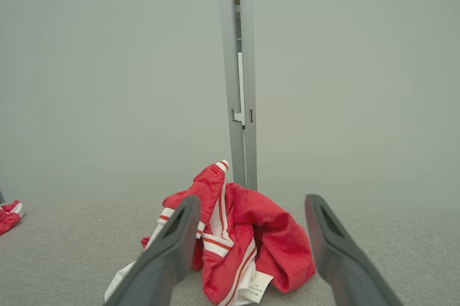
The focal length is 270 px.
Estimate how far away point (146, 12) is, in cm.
70.3
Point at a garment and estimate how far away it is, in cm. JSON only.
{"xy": [253, 253], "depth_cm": 30.8}
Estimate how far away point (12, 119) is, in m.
0.92
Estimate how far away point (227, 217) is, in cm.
32.3
